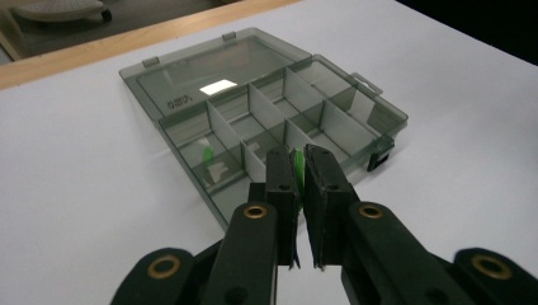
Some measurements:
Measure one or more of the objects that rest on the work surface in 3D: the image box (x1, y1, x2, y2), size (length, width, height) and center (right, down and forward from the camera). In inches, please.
1. clear plastic compartment box: [121, 28, 407, 227], [10.9, 8.0, 1.6], [-0.8, -2.4, 11.8] in

